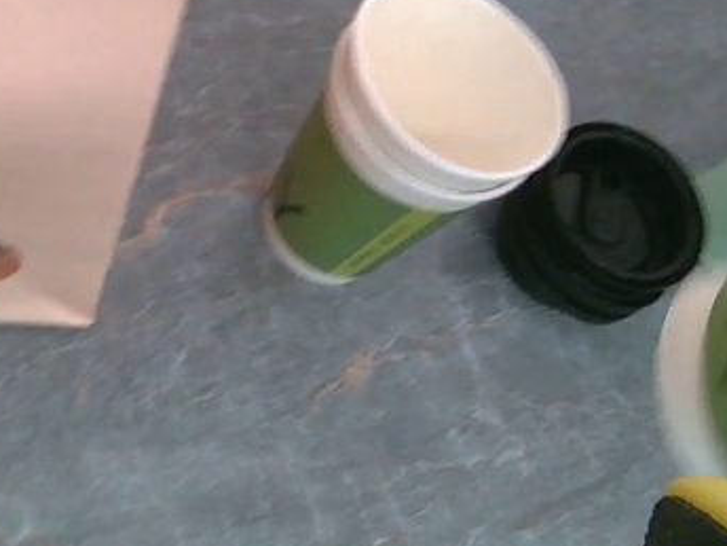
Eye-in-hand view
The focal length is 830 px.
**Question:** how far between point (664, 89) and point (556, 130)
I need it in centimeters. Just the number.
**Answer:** 30.0

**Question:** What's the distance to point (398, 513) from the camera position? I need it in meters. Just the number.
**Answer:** 0.364

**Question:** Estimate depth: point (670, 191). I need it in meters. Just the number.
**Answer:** 0.450

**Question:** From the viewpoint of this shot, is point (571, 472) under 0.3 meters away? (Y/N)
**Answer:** N

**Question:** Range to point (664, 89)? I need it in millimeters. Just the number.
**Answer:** 577

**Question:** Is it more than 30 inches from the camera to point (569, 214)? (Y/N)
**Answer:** N

